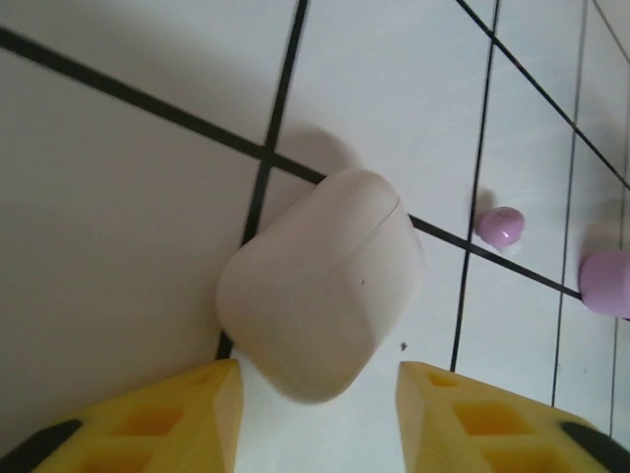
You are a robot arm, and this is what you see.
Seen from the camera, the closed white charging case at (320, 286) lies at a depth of 0.089 metres.
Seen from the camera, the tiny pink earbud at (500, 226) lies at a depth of 0.158 metres.
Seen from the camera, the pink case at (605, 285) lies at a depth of 0.224 metres.
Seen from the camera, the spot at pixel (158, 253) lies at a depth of 0.087 metres.
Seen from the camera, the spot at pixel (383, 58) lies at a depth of 0.133 metres.
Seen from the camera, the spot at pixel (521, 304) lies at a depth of 0.190 metres.
